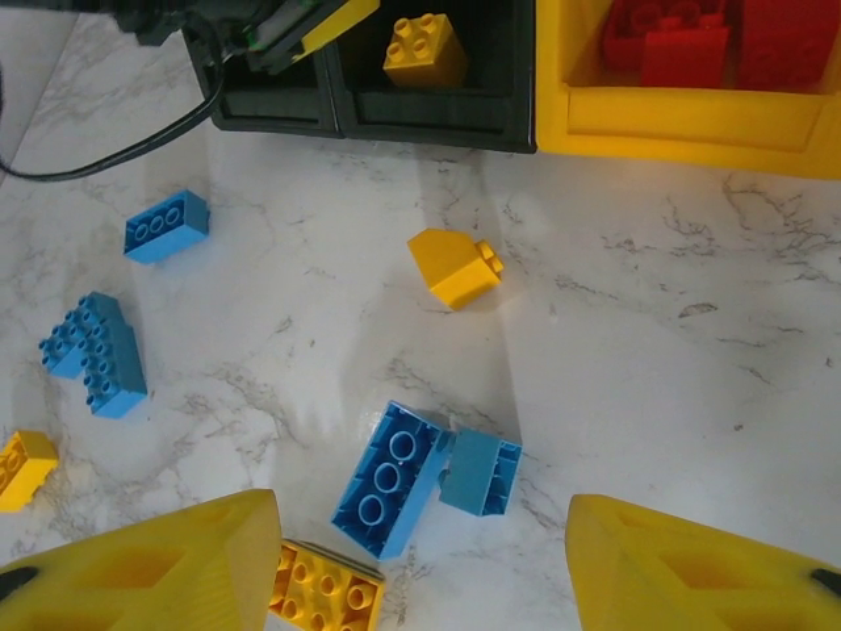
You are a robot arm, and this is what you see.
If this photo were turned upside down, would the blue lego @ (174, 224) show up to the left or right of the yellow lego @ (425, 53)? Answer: right
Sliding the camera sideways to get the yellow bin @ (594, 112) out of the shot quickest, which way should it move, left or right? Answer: left
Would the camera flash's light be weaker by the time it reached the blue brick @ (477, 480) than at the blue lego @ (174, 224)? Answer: no
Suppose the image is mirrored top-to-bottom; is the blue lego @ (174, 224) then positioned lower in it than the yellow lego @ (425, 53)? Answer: no
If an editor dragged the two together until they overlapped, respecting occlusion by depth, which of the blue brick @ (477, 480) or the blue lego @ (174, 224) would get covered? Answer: the blue lego
